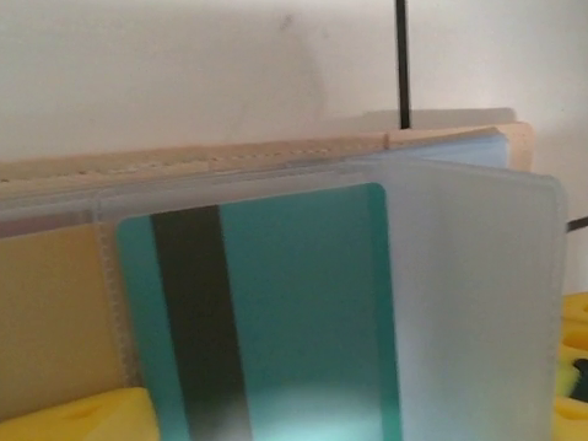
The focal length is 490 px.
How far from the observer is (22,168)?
8.4 cm

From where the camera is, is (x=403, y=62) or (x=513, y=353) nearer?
(x=513, y=353)

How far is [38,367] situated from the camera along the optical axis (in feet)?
0.279

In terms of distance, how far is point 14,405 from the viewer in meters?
0.084

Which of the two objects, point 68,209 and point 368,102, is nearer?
point 68,209

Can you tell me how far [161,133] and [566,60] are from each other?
0.450ft

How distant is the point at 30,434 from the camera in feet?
0.240

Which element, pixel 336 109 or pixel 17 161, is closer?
pixel 17 161

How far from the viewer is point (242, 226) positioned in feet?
0.318

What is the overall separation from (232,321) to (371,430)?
1.92 inches

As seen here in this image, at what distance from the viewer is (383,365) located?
0.116 meters

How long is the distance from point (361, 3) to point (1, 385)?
10.8 cm

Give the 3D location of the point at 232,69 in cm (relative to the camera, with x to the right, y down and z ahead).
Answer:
(-1.3, -3.1, 10.1)

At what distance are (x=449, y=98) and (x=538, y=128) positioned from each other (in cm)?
4.3

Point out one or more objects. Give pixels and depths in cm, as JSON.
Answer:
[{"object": "open card holder", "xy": [50, 168], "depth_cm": 8.6}, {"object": "teal card", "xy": [296, 331], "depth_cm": 10.4}]

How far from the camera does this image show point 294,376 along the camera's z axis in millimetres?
105

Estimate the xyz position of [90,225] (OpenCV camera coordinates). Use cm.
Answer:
(-3.6, 0.1, 8.7)

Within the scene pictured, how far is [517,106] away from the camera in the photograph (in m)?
0.148
